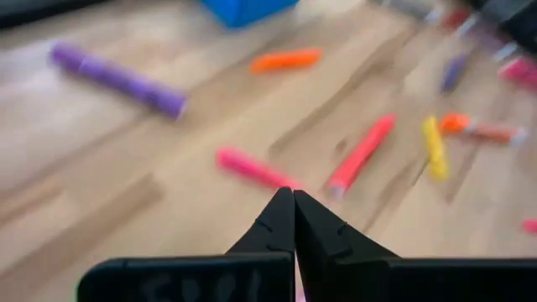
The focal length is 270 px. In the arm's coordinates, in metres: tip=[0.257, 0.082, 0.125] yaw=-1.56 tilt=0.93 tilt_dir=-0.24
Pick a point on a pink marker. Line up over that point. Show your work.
Pink marker: at (251, 168)
Going straight down, the gripper lands at: (236, 254)
Offset right in the picture: about 0.007 m
Offset up in the picture: about 0.070 m
Picture right, in the arm's axes = (cos(yaw), sin(yaw)) = (cos(-1.56), sin(-1.56)) = (0.011, -1.000)
Picture up, in the arm's axes = (-sin(yaw), cos(yaw)) = (1.000, 0.011)
Move = offset right * picture right + offset up * picture up = 0.007 * (0.011, -1.000) + 0.070 * (1.000, 0.011) = (0.070, -0.006) m
Goal = tip + move = (0.257, 0.082) + (0.070, -0.006) = (0.327, 0.076) m
Length of the move = sqrt(0.070^2 + (-0.006)^2) = 0.070 m
Lined up before moving (within 0.02 m)? 0.070 >= 0.02, so no
